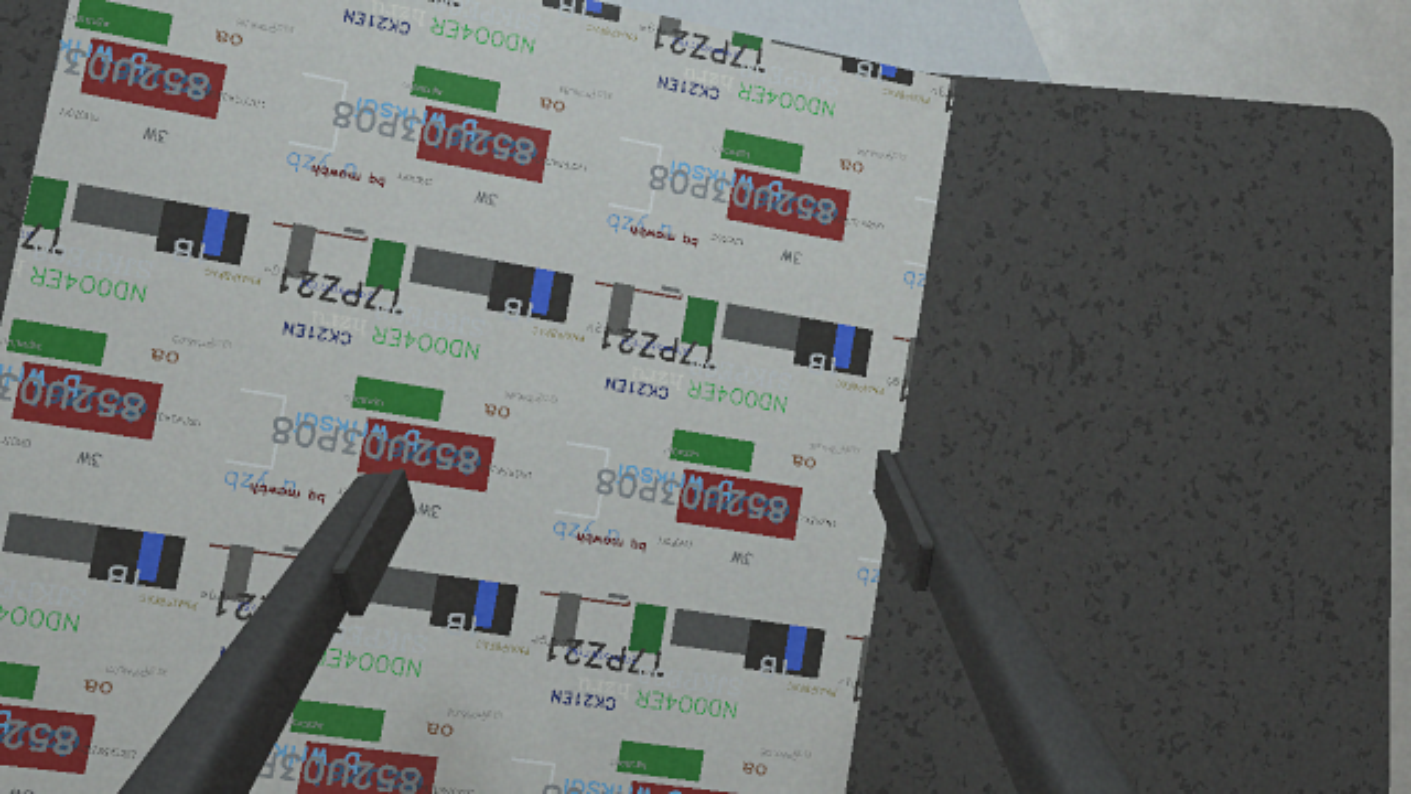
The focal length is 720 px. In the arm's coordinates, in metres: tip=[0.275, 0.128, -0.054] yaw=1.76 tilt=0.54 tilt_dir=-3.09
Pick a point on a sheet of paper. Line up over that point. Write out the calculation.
Sheet of paper: pixel (488, 327)
Going straight down, the gripper lands at: (642, 467)
Error right in the picture ≈ -0.036 m
Error up in the picture ≈ 0.034 m
Picture right, in the arm's axes = (cos(yaw), sin(yaw)) = (cos(1.76), sin(1.76)) = (-0.188, 0.982)
Picture up, in the arm's axes = (-sin(yaw), cos(yaw)) = (-0.982, -0.188)
Move = error right × picture right + error up × picture up = -0.036 × (-0.188, 0.982) + 0.034 × (-0.982, -0.188) = (-0.027, -0.042) m
Target = tip + move = (0.275, 0.128) + (-0.027, -0.042) = (0.248, 0.086) m
Distance to move = √((-0.027)² + (-0.042)²) = 0.050 m
Already lined up (within 0.02 m)? 0.050 ≥ 0.02, so no
